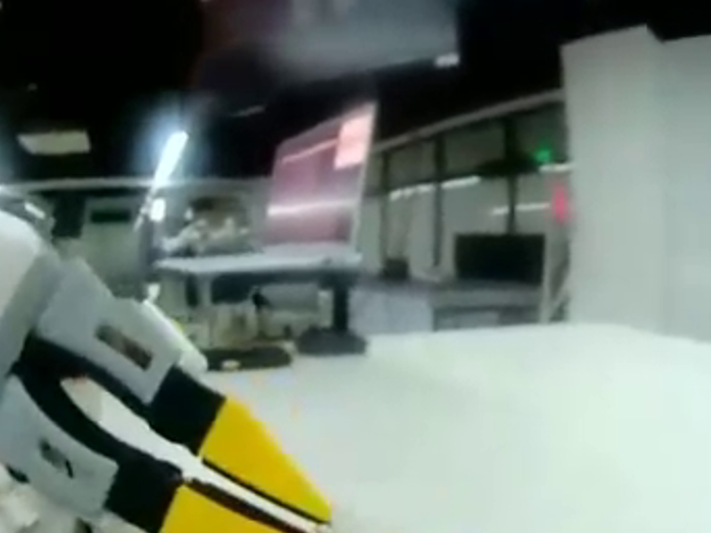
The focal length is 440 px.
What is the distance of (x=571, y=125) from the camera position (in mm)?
2653

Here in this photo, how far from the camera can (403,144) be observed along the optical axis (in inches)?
191.00

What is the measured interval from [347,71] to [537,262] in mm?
2614

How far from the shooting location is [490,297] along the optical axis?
253.4cm

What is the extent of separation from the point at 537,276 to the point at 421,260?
1.831 metres

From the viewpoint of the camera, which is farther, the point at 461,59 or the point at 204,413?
the point at 461,59

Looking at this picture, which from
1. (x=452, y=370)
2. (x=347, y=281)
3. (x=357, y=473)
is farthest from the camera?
(x=347, y=281)

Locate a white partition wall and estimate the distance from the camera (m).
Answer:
(691, 177), 2.130 m

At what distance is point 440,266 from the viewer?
443.6 centimetres

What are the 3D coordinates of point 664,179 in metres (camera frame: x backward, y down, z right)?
(-2.164, -0.610, 1.855)

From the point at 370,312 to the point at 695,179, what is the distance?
7.400 ft

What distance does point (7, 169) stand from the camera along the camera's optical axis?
13.113 ft

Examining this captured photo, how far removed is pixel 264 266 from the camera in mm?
603

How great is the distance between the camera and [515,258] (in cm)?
314.8

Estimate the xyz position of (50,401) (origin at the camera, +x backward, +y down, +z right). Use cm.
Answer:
(-12.2, 4.3, -10.8)

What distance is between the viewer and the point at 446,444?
295mm

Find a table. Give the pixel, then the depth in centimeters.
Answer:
(253, 268), 59.9 centimeters

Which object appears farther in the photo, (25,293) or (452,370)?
(452,370)

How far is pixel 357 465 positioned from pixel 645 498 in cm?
18.7
